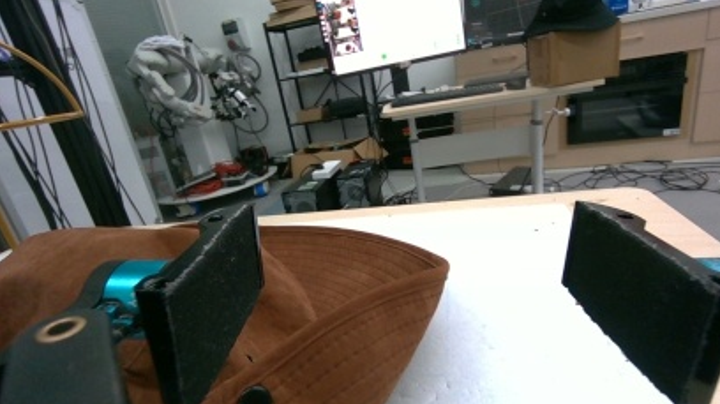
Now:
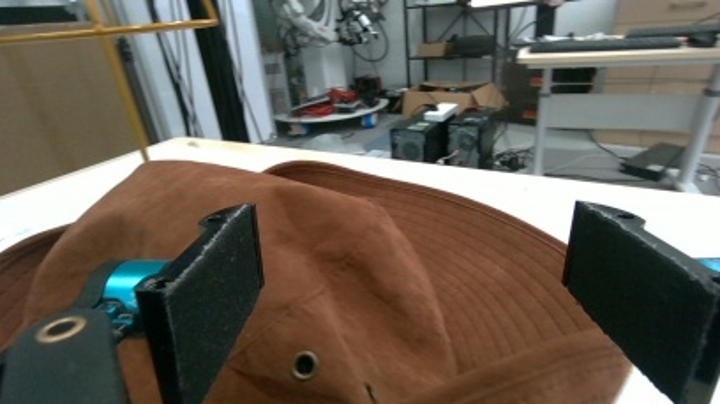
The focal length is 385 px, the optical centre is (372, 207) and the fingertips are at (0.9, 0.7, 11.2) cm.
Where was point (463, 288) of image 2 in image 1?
[338, 296]
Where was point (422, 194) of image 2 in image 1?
[299, 233]
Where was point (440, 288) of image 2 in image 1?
[320, 300]
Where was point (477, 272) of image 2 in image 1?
[348, 282]
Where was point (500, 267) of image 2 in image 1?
[364, 273]
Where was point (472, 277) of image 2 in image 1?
[345, 287]
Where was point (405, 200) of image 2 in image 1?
[285, 241]
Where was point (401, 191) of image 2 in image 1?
[281, 234]
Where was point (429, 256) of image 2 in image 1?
[310, 280]
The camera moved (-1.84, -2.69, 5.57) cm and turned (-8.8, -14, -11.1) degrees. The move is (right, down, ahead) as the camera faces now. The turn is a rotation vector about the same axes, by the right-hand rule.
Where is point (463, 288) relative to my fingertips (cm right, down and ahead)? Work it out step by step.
In image 1: (338, 296)
Lens distortion: small
Corrected for the turn = (338, 296) rotated by (8.8, 14, 11.1) degrees = (421, 237)
Parallax in y = 237 - 288 = -51 px
Pixels from centre = 237 - 207 = 30 px
Depth = (focal length * move down - pixels from centre * move ahead) / parallax = (385 * (-2.69) - 30 * 5.57) / (-51) = (-1035.65 - 167.1) / (-51) = -1202.75 / (-51) = 23.6 cm
Right of the camera = (x - centre x) * depth / focal length = (463 - 372) * 23.6 / 385 = 5.6 cm
Down from the camera = (y - centre y) * depth / focal length = (288 - 207) * 23.6 / 385 = 5.0 cm
From the fingertips = (right, down, depth) - fingertips = (5.6, 5.0, 23.6) - (0.9, 0.7, 11.2) = (4.7, 4.3, 12.4) cm
Is that point where the fingertips would close? no
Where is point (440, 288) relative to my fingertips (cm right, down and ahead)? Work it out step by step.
In image 1: (320, 300)
Lens distortion: small
Corrected for the turn = (320, 300) rotated by (8.8, 14, 11.1) degrees = (403, 237)
Parallax in y = 237 - 288 = -51 px
Pixels from centre = 237 - 207 = 30 px
Depth = (focal length * move down - pixels from centre * move ahead) / parallax = (385 * (-2.69) - 30 * 5.57) / (-51) = (-1035.65 - 167.1) / (-51) = -1202.75 / (-51) = 23.6 cm
Right of the camera = (x - centre x) * depth / focal length = (440 - 372) * 23.6 / 385 = 4.2 cm
Down from the camera = (y - centre y) * depth / focal length = (288 - 207) * 23.6 / 385 = 5.0 cm
From the fingertips = (right, down, depth) - fingertips = (4.2, 5.0, 23.6) - (0.9, 0.7, 11.2) = (3.3, 4.3, 12.4) cm
Is that point where the fingertips would close? no
